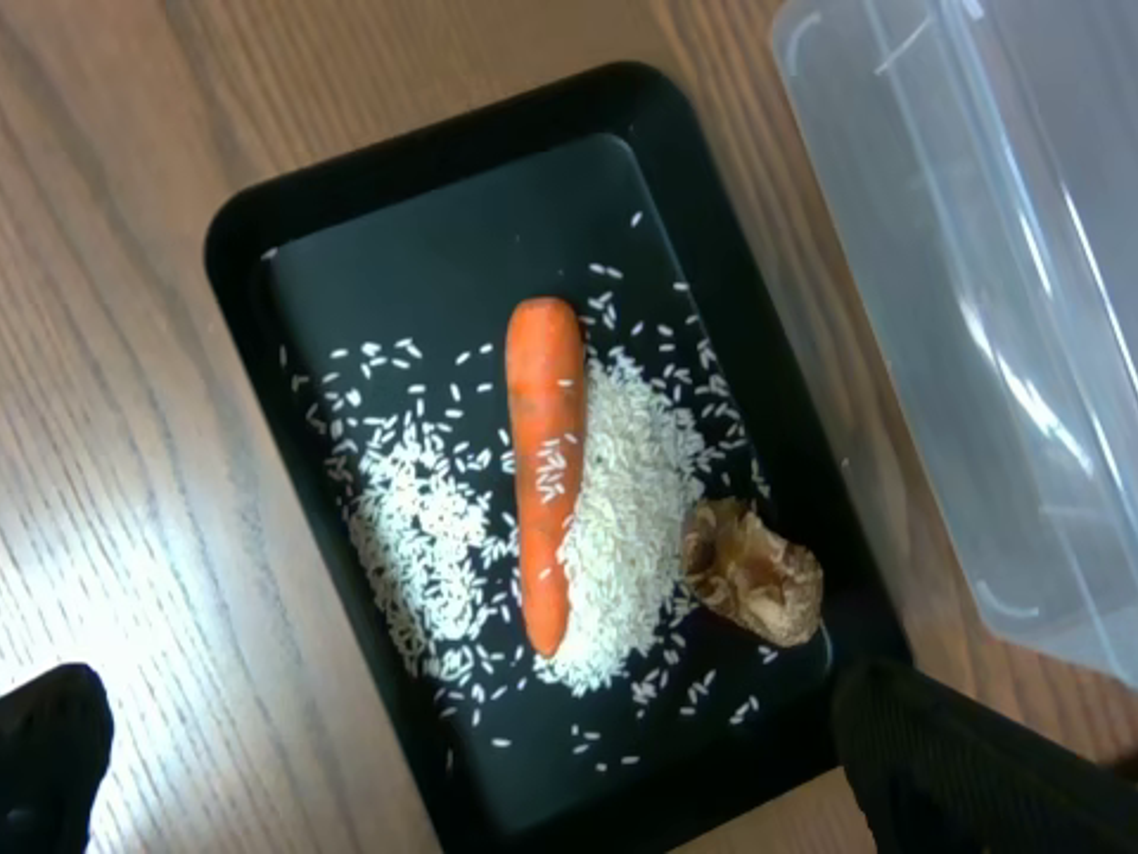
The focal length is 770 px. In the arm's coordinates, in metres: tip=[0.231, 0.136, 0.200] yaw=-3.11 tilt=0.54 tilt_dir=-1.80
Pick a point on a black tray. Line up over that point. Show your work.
Black tray: pixel (461, 221)
Going straight down, the gripper lands at: (392, 548)
Offset right in the picture ≈ 0.025 m
Offset up in the picture ≈ 0.130 m
Picture right, in the arm's axes = (cos(yaw), sin(yaw)) = (cos(-3.11), sin(-3.11)) = (-1.000, -0.032)
Picture up, in the arm's axes = (-sin(yaw), cos(yaw)) = (0.032, -1.000)
Move = offset right * picture right + offset up * picture up = 0.025 * (-1.000, -0.032) + 0.130 * (0.032, -1.000) = (-0.021, -0.131) m
New position = tip + move = (0.231, 0.136) + (-0.021, -0.131) = (0.210, 0.005) m
Distance to move = sqrt((-0.021)^2 + (-0.131)^2) = 0.133 m
Lined up already (within 0.02 m)? 0.133 >= 0.02, so no
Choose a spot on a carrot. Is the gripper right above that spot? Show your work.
Carrot: pixel (546, 347)
Going straight down, the gripper lands at: (392, 548)
Offset right in the picture ≈ 0.054 m
Offset up in the picture ≈ 0.076 m
Picture right, in the arm's axes = (cos(yaw), sin(yaw)) = (cos(-3.11), sin(-3.11)) = (-1.000, -0.032)
Picture up, in the arm's axes = (-sin(yaw), cos(yaw)) = (0.032, -1.000)
Move = offset right * picture right + offset up * picture up = 0.054 * (-1.000, -0.032) + 0.076 * (0.032, -1.000) = (-0.052, -0.078) m
New position = tip + move = (0.231, 0.136) + (-0.052, -0.078) = (0.179, 0.058) m
Distance to move = sqrt((-0.052)^2 + (-0.078)^2) = 0.094 m
Lined up (within 0.02 m)? 0.094 >= 0.02, so no
